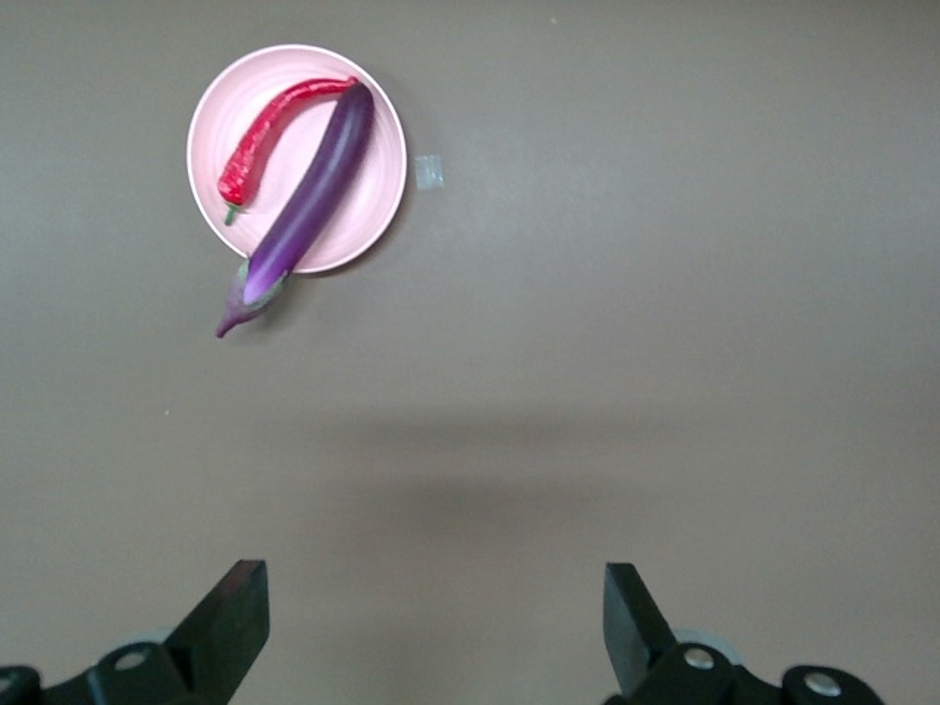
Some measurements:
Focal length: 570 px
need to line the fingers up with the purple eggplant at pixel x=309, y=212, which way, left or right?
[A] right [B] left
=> B
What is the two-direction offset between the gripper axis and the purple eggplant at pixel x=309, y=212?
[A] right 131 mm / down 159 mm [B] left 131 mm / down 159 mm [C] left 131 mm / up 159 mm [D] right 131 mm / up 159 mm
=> C
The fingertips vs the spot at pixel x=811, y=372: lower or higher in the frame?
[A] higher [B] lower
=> B
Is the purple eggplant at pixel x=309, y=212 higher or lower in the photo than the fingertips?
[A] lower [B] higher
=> B
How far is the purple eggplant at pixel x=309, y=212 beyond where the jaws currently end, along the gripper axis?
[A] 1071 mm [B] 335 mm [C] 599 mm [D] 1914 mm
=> B
